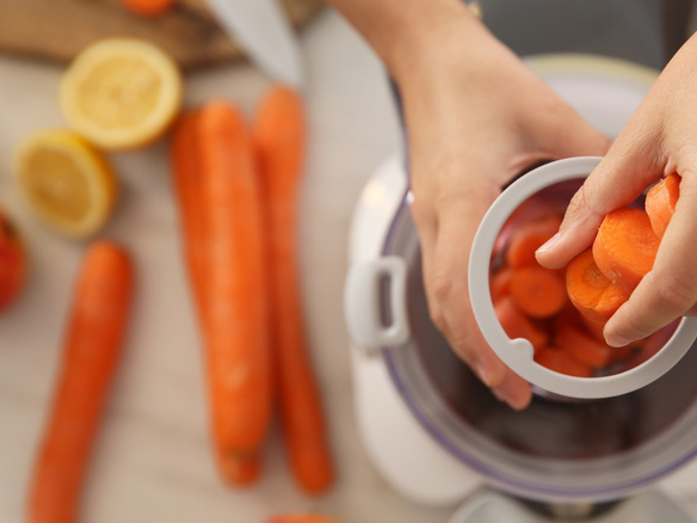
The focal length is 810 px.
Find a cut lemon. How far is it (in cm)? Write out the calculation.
Location: (121, 93)
Edge pixels: (60, 103), (182, 82)
Span in pixels = sqrt((182 - 60)^2 + (103 - 82)^2) = 124 px
Physical span ≈ 5.8 cm
Distance = focal length * physical span / span in pixels = 810 * 5.8 / 124 = 37.9 cm
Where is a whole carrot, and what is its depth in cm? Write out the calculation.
Location: (287, 290)
Edge pixels: (276, 86), (308, 491)
Span in pixels = sqrt((308 - 276)^2 + (491 - 86)^2) = 406 px
Physical span ≈ 19.4 cm
Distance = focal length * physical span / span in pixels = 810 * 19.4 / 406 = 38.7 cm
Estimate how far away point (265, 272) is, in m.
0.392
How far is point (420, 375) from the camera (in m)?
0.265
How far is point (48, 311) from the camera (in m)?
0.403
